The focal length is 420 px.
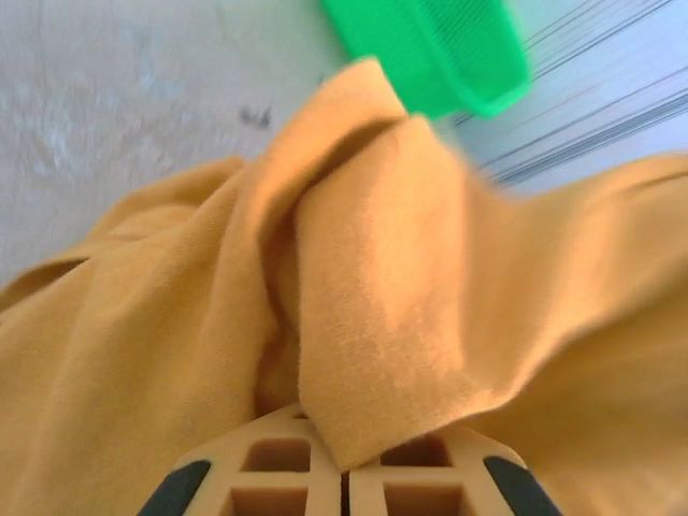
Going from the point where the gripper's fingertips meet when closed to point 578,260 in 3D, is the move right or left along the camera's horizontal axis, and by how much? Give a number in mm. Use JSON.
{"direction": "right", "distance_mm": 45}

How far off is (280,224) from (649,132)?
0.59 meters

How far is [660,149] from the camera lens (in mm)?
503

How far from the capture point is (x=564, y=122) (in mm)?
547

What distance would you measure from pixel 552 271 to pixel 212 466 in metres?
0.07

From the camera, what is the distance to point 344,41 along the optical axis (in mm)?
420

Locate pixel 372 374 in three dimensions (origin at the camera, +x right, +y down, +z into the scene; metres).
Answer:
(0.005, 0.019, 0.065)

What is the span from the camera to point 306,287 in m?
0.07

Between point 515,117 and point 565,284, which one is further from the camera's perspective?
point 515,117

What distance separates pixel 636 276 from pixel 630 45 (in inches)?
21.35

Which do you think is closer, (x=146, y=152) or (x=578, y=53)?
(x=146, y=152)

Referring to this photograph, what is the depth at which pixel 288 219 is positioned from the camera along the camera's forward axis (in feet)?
0.28

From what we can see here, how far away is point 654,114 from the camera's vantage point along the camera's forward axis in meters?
0.49

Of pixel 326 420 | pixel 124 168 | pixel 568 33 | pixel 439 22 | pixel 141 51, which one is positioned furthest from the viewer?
pixel 439 22

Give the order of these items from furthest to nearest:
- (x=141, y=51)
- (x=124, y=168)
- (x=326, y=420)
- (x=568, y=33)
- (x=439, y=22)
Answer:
1. (x=439, y=22)
2. (x=568, y=33)
3. (x=141, y=51)
4. (x=124, y=168)
5. (x=326, y=420)

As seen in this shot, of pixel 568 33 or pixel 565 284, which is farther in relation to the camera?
pixel 568 33

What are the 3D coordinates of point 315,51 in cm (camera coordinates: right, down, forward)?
(-2.3, -19.4, 39.7)

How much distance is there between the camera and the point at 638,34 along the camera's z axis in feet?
1.55

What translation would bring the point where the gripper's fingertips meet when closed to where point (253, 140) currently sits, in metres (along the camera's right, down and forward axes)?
(-0.066, -0.120, 0.219)

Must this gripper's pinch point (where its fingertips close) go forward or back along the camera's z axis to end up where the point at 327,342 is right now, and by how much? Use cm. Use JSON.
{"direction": "back", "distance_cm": 2.4}

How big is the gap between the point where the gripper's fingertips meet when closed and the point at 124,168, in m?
0.21

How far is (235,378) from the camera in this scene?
0.09 metres

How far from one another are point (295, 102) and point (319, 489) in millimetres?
343

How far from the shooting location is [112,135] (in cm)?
24.1

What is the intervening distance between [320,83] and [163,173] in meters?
0.20

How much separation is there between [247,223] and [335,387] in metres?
0.04

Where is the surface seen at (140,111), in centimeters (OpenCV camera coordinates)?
(-12.3, -8.9, 25.7)
